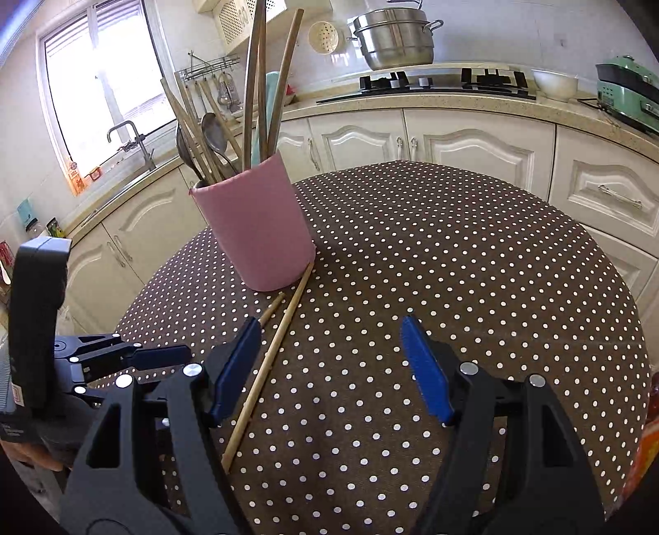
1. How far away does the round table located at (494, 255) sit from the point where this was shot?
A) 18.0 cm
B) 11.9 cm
A
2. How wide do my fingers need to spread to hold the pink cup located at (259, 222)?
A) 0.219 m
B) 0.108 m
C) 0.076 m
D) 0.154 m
C
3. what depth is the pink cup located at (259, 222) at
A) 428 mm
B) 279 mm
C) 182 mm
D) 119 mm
C
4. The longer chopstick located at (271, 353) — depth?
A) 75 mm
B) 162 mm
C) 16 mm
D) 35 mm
B
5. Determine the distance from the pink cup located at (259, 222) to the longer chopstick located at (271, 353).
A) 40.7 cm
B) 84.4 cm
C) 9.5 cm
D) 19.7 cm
C
